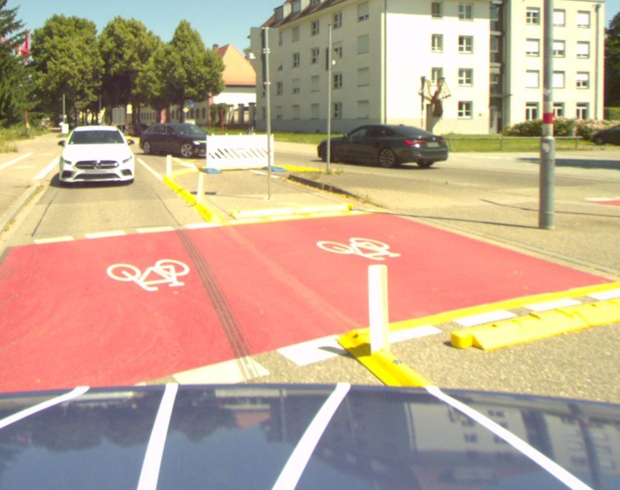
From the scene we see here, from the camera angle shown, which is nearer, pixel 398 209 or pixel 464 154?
pixel 398 209

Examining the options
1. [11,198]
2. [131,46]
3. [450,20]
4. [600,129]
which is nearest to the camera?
[11,198]

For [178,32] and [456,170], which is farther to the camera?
[178,32]

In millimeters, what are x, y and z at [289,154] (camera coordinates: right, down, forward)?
(-1104, -4423, 25826)

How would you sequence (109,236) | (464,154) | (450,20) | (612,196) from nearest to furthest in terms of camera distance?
(109,236), (612,196), (464,154), (450,20)

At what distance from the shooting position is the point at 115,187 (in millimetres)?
11826

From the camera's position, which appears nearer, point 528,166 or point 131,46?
point 528,166

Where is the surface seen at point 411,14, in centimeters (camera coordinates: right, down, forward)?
(787, -1799, 4053)

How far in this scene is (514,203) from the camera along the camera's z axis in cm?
1144

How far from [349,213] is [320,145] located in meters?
23.6

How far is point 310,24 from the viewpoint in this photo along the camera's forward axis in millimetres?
49090

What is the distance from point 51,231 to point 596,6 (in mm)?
55483

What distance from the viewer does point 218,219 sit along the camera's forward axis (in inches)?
333

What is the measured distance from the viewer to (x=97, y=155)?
11.0m

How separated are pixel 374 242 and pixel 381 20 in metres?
37.6

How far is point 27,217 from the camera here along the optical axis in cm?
806

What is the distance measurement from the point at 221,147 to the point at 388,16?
3027 cm

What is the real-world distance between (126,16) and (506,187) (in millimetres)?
68890

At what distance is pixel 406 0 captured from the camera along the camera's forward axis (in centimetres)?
4013

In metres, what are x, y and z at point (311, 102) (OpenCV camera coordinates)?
(0.13, -13.88, 50.69)

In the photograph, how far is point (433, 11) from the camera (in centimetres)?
4157

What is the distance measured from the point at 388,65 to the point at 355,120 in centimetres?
589

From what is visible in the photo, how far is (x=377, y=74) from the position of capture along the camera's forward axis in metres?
41.6
